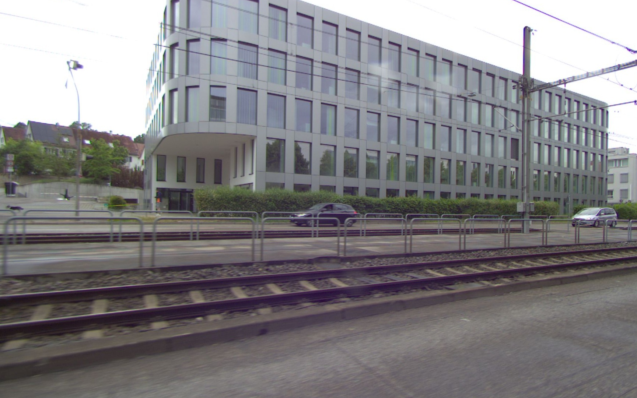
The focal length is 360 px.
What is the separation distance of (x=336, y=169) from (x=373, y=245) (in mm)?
22156

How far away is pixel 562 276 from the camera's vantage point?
7.07 m

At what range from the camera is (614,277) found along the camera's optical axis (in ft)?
25.2

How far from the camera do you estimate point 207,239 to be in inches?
493

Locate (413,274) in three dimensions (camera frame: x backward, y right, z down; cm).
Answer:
(-817, 217, 165)

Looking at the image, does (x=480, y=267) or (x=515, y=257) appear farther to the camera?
(x=515, y=257)

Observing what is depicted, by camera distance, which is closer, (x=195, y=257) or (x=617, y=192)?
(x=195, y=257)

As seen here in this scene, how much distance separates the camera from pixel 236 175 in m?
33.5

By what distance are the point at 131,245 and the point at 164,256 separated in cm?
235

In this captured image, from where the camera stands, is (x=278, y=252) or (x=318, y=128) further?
(x=318, y=128)

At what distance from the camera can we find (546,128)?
50276mm

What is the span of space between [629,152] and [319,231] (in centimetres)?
8338

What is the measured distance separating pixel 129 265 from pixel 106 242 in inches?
170

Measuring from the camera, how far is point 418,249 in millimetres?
10358

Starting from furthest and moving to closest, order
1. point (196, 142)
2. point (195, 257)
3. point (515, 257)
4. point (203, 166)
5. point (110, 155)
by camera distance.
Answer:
1. point (110, 155)
2. point (203, 166)
3. point (196, 142)
4. point (515, 257)
5. point (195, 257)

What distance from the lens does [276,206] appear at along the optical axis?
25128mm

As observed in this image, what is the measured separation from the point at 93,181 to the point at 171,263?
197ft

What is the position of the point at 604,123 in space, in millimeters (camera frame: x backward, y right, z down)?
(-59070, 47350, -12075)

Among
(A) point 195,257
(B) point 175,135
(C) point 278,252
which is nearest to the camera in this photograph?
(A) point 195,257

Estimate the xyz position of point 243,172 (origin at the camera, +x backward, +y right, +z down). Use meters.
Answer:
(-31.55, -6.46, -2.22)

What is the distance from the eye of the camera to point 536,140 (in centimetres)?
4880

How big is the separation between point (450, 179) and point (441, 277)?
3579 cm

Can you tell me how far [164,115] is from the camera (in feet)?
98.0
